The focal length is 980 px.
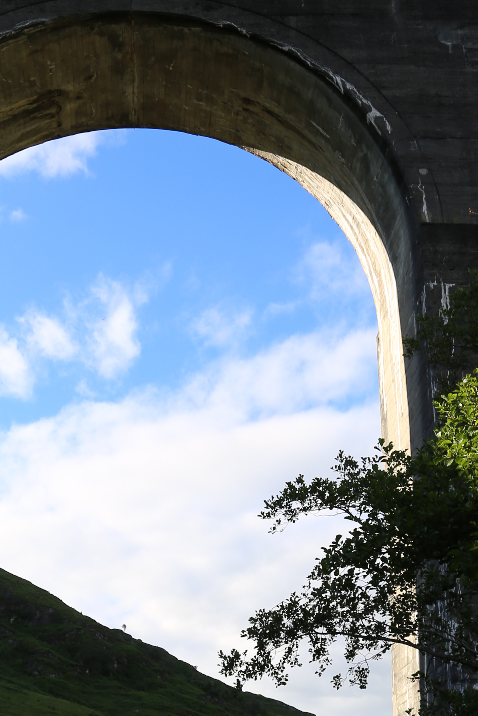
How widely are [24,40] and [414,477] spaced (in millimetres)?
11259

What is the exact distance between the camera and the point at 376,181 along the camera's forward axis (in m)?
17.8

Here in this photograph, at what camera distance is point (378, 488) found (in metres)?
9.42

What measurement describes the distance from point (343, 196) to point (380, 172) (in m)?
2.16

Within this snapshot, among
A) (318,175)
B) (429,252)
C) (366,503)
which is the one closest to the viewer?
(366,503)

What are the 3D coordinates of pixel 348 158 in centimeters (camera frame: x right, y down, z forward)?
(200, -361, 1839)

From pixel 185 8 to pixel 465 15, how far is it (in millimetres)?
4984

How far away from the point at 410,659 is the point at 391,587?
23.3 ft

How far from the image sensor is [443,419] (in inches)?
529

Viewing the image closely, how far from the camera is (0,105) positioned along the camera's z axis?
61.1 feet

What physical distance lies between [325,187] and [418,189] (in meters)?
3.74

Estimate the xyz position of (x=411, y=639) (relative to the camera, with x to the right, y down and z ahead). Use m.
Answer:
(2.60, 4.26, 14.47)

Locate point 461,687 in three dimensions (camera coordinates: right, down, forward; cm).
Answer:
(304, 452, 1312)

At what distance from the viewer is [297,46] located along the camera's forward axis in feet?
57.8

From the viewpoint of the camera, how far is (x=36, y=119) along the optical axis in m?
19.6

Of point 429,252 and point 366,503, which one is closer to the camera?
point 366,503

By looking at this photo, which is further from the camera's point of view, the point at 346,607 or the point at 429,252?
the point at 429,252

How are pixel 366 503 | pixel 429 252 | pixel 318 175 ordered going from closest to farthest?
pixel 366 503 → pixel 429 252 → pixel 318 175

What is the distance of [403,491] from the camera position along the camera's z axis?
9.13m

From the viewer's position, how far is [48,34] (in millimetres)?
17773

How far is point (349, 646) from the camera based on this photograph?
35.0 ft

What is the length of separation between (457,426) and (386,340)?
11.3 meters

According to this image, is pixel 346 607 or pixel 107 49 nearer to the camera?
pixel 346 607
